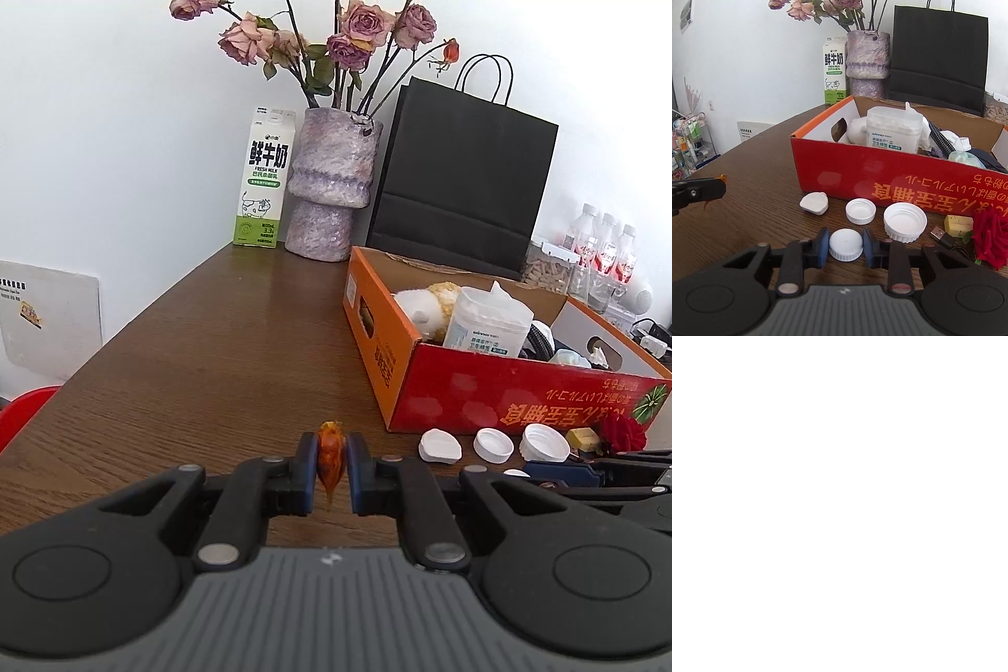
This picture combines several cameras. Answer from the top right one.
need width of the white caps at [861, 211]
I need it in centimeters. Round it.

3 cm.

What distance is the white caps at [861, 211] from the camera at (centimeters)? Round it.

19 cm.

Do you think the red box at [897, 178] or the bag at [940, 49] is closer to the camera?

The red box.

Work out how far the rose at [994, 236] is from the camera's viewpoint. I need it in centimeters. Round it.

12 cm.

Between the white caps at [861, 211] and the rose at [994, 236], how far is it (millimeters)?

131 mm.

